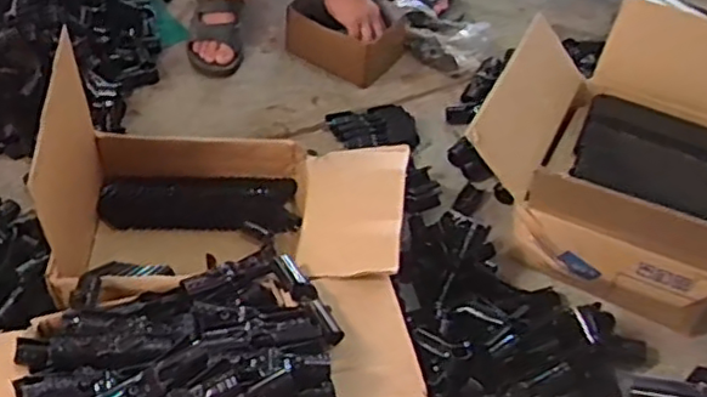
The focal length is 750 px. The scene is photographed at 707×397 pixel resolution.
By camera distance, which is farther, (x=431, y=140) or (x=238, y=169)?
(x=431, y=140)

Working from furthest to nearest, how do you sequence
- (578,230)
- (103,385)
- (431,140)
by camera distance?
(431,140)
(578,230)
(103,385)

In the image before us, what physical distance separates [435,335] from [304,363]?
20.1 cm

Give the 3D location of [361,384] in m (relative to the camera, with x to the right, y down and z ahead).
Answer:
(0.008, 0.211, 0.850)

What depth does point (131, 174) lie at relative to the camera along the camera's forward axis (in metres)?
1.149

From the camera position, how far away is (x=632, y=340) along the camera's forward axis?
1039mm

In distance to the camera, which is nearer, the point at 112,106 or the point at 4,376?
the point at 4,376

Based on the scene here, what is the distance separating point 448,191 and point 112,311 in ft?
2.036

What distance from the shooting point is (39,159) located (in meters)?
0.803

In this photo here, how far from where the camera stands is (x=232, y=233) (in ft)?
3.718

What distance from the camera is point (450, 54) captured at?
56.23 inches

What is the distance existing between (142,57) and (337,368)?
0.794 metres

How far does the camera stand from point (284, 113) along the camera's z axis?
1353 millimetres

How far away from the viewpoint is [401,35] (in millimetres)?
1403

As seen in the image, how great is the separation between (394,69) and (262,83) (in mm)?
250

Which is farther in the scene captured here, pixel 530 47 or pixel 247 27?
pixel 247 27

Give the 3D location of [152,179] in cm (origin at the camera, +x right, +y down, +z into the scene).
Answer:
(-31.8, -3.1, 115.7)

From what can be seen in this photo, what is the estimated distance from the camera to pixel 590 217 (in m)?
1.011

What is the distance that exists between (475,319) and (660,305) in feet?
0.996

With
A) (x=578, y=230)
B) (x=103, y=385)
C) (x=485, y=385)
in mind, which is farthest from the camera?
(x=578, y=230)

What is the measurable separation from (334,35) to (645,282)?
0.664 metres

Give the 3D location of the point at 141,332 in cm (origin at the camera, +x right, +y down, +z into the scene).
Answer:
(-24.0, 15.1, 82.7)

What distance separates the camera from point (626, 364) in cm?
103.5
